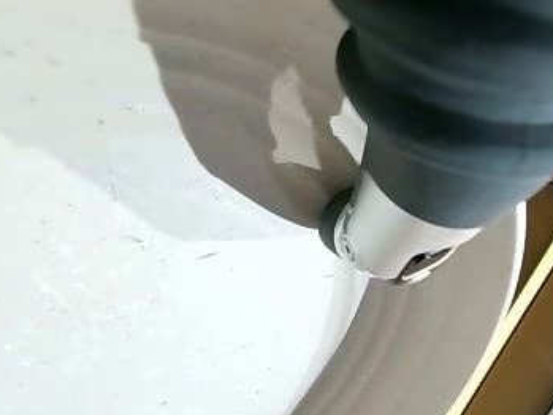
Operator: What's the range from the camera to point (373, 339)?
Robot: About 0.175 m
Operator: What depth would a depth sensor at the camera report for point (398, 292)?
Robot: About 0.164 m
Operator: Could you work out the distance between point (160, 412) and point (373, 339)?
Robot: About 0.075 m
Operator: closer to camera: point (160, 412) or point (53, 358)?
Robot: Point (53, 358)
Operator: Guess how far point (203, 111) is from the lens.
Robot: About 0.110 m
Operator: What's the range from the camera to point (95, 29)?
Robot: About 0.087 m
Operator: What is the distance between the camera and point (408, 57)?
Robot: About 0.066 m
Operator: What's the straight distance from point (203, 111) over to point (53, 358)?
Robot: About 0.081 m
